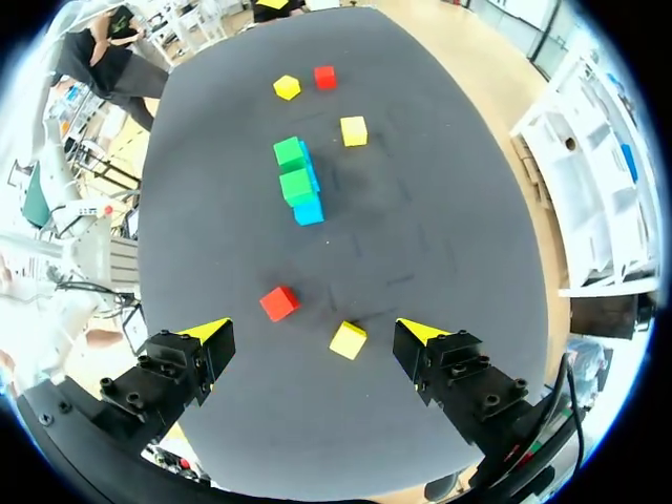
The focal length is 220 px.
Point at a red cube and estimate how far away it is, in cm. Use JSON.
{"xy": [280, 301], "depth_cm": 23.8}
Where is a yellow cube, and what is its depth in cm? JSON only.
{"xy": [349, 340], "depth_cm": 22.1}
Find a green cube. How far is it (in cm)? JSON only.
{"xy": [290, 158], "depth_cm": 23.4}
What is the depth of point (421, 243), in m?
0.258
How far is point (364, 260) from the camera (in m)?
0.264
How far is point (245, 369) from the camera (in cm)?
25.9
